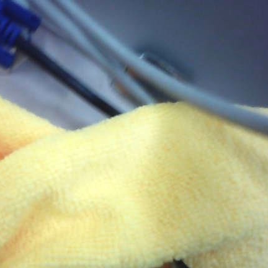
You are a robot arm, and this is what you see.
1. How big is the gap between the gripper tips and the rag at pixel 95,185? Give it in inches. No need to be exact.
It measures 1 in.
